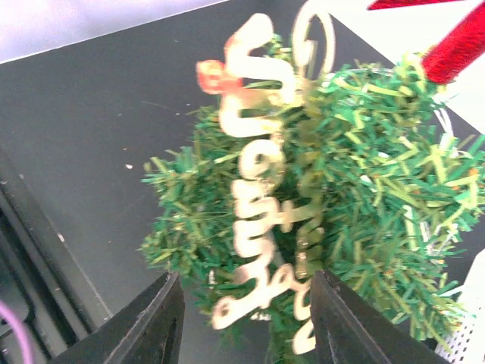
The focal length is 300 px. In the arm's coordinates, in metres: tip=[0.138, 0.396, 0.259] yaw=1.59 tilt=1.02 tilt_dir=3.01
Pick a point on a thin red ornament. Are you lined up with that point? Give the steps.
Thin red ornament: at (464, 45)
Spot straight below the gripper: (190, 339)
Gap right in the picture ≈ 0.046 m
Gap up in the picture ≈ 0.052 m
Picture right, in the arm's axes = (cos(yaw), sin(yaw)) = (cos(1.59), sin(1.59)) = (-0.019, 1.000)
Picture up, in the arm's axes = (-sin(yaw), cos(yaw)) = (-1.000, -0.019)
Move = gap right × picture right + gap up × picture up = 0.046 × (-0.019, 1.000) + 0.052 × (-1.000, -0.019) = (-0.053, 0.045) m
Goal = tip + move = (0.138, 0.396) + (-0.053, 0.045) = (0.085, 0.441) m
Distance to move = √((-0.053)² + 0.045²) = 0.070 m
Lined up (within 0.02 m)? 0.070 ≥ 0.02, so no
